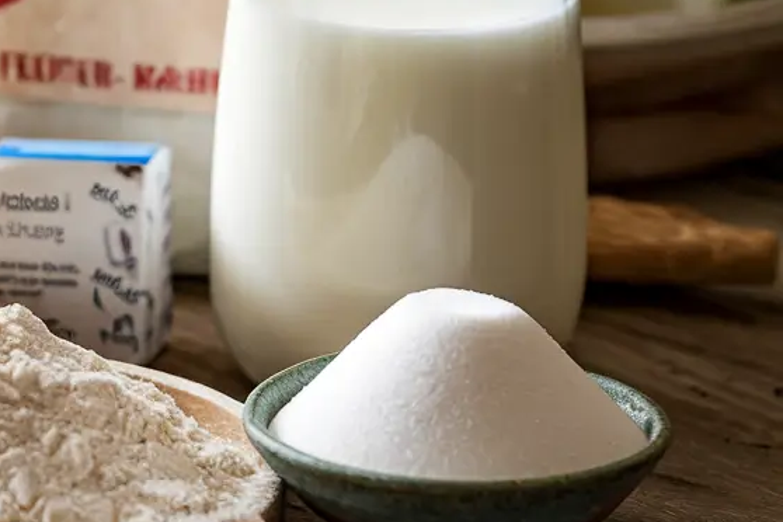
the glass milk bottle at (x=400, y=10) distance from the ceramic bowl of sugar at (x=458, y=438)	15.3 centimetres
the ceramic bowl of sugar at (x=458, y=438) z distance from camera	96.9 centimetres
